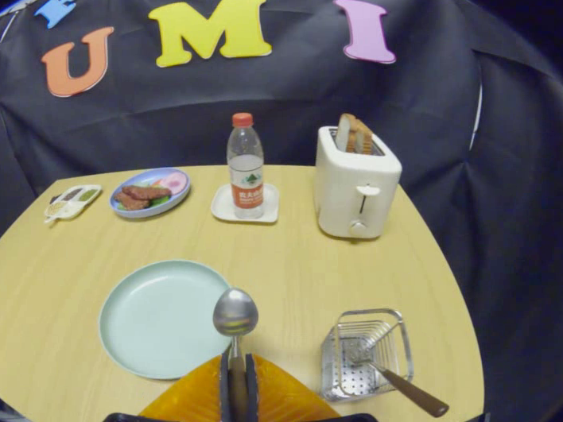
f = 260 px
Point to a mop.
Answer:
There isn't a mop in this view.
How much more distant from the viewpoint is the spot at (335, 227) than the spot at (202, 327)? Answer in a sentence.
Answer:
The spot at (335, 227) is farther by 15.6 cm.
